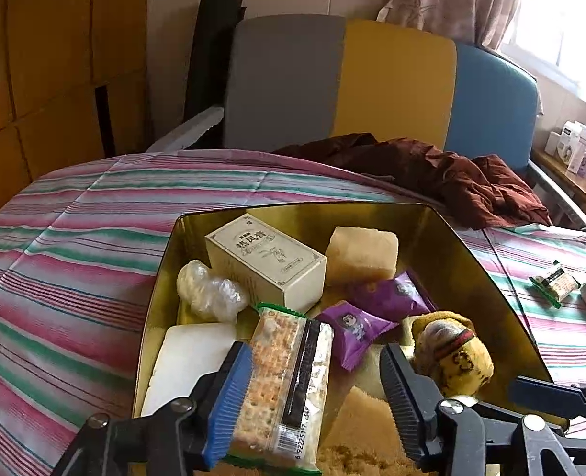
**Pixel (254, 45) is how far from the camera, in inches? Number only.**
32.9

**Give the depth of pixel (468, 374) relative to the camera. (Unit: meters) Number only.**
0.147

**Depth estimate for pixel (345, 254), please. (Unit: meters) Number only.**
0.262

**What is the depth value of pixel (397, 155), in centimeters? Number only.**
44.3

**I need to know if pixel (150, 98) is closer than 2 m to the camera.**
yep

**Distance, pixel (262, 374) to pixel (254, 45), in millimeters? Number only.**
1013

